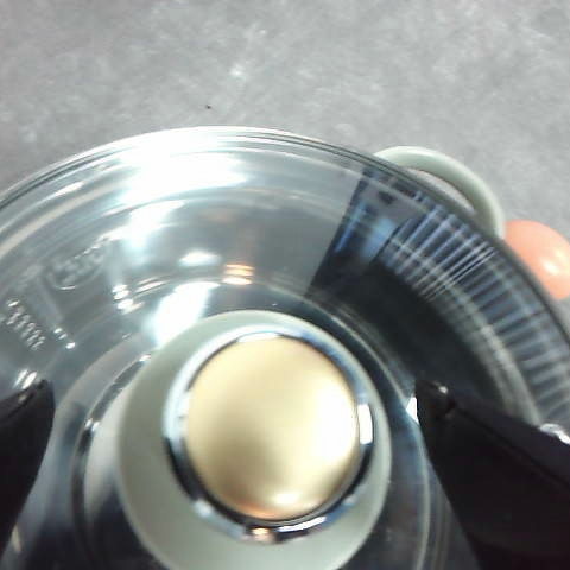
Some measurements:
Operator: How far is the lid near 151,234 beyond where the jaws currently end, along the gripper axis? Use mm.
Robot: 102mm
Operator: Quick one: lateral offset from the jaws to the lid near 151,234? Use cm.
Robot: left by 3.5cm
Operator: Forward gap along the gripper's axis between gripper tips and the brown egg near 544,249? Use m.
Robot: 0.200m
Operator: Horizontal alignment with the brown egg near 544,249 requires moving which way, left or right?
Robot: right
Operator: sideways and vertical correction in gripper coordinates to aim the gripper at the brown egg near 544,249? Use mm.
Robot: right by 187mm; down by 23mm
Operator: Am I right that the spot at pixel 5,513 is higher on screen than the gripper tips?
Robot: no
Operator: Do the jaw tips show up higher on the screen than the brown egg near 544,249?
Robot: no
